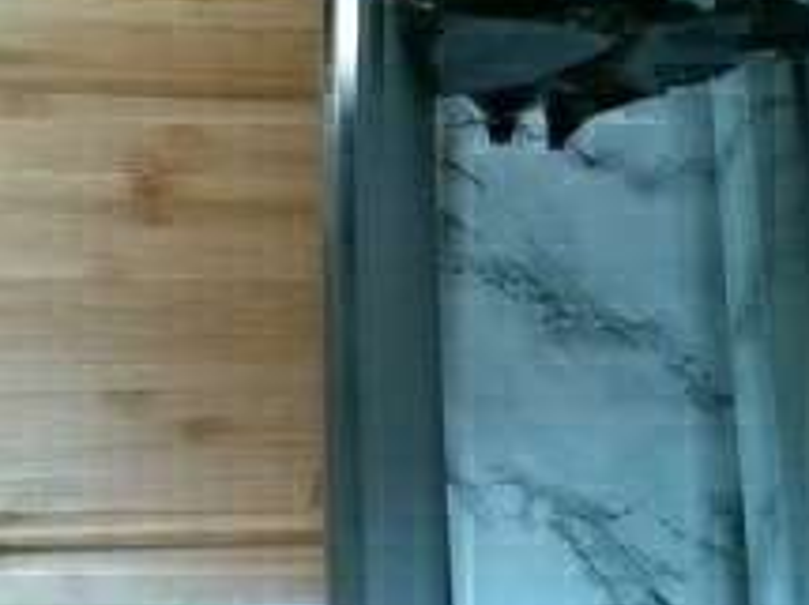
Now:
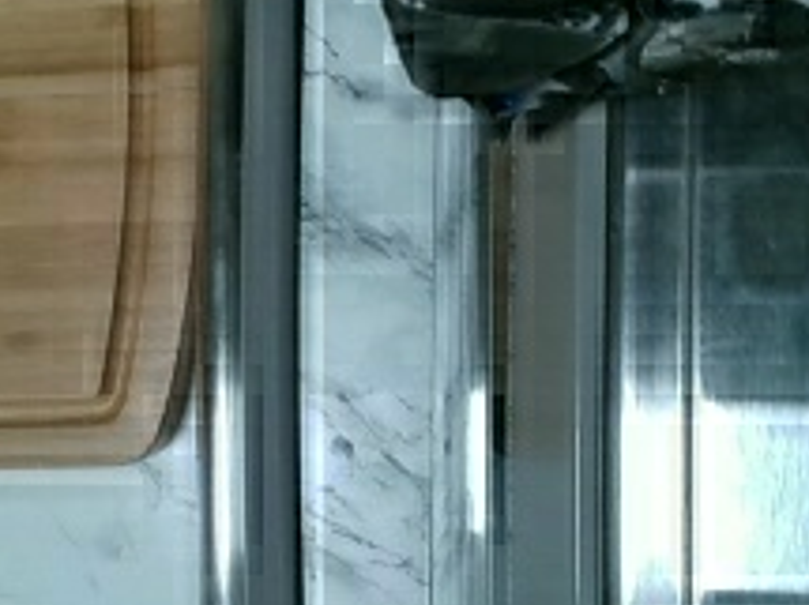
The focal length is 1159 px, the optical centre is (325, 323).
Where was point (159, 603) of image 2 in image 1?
out of view
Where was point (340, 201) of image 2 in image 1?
[577, 280]
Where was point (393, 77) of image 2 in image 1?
[625, 146]
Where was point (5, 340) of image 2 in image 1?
[181, 429]
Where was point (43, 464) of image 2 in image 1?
[231, 601]
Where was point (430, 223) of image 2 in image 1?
[685, 311]
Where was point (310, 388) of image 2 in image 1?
[553, 506]
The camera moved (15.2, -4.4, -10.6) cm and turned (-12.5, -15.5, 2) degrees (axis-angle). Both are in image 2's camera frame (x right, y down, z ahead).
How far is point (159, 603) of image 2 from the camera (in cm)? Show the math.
Same point in image 1: out of view, so can't triangulate
Depth by eye ≈ 40.9 cm
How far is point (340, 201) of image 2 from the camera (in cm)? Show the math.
Same point in image 1: (577, 280)
Lens distortion: small
Without the rotation = (577, 280) rotated by (12.5, 15.5, -2) degrees = (946, -16)
Disparity in x = 946 − 340 = 606 px
Pixels from centre = 946 − 325 = 621 px
Depth = (focal length × move right − pixels from centre × move ahead) / disparity = (1159 × 15.2 − 621 × (-10.6)) / 606 = (17616.8 − (-6582.6)) / 606 = 24199.4 / 606 = 39.9 cm
